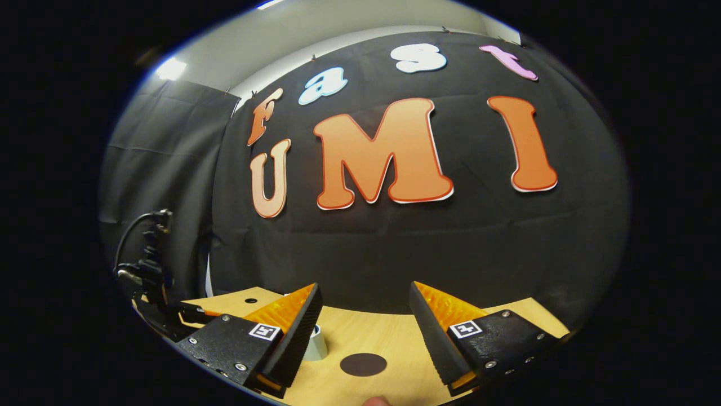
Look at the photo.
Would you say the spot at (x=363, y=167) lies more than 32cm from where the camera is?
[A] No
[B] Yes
B
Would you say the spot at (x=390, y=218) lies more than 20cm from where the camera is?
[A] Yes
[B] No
A
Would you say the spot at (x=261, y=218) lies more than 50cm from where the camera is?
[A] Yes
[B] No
A
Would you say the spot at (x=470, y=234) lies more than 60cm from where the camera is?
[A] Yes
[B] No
B
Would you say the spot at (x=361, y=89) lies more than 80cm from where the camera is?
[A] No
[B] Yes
A
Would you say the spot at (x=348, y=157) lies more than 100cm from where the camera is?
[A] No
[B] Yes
A
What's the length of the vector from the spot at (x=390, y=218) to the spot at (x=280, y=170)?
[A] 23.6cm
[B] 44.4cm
B
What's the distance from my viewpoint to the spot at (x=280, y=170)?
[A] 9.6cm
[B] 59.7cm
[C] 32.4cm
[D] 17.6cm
B
